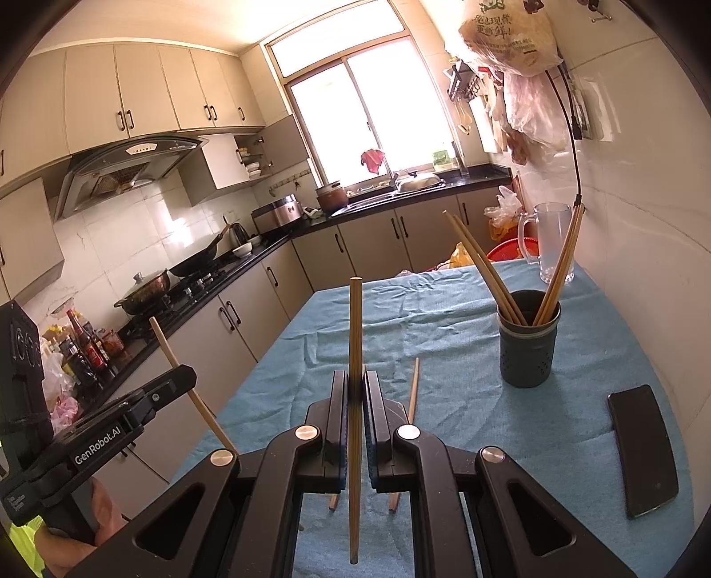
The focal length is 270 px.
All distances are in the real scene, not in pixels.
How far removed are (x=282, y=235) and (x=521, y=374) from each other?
5.662ft

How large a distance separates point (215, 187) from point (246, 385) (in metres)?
1.509

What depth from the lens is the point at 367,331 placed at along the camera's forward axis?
20.74 inches

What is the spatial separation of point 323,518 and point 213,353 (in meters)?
1.045

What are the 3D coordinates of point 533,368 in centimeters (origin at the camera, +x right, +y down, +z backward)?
(21.6, 7.1, -26.4)

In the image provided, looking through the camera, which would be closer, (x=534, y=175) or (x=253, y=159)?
(x=534, y=175)

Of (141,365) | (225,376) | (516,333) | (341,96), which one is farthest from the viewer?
(341,96)

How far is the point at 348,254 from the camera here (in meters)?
1.703

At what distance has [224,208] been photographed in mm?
1899

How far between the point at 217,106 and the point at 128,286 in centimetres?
132.7

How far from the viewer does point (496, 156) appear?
1.312 meters

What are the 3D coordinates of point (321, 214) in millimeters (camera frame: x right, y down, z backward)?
(-225, -718, -2001)

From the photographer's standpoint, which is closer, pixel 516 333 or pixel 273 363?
pixel 516 333

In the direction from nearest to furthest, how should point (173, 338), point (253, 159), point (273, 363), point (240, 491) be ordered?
point (240, 491), point (273, 363), point (173, 338), point (253, 159)

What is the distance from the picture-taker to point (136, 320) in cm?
100.2

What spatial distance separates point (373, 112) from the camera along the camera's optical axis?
1.696m

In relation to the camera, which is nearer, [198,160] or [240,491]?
[240,491]

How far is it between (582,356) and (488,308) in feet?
0.661

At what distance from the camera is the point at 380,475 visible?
0.211 feet

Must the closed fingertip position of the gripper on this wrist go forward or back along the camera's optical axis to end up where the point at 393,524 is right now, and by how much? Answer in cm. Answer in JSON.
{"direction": "forward", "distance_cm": 7.2}

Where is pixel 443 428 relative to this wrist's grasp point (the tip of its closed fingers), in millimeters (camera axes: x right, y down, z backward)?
(108, 106, -157)

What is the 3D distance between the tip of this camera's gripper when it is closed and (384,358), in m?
0.319

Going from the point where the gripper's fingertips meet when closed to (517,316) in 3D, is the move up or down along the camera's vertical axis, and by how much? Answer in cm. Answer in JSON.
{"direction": "up", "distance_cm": 2.6}

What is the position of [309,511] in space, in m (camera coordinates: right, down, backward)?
(-0.045, 0.225, -0.239)

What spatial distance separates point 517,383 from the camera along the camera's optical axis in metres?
0.287

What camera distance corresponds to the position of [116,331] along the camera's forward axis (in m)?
1.044

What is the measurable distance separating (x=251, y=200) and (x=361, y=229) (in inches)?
48.39
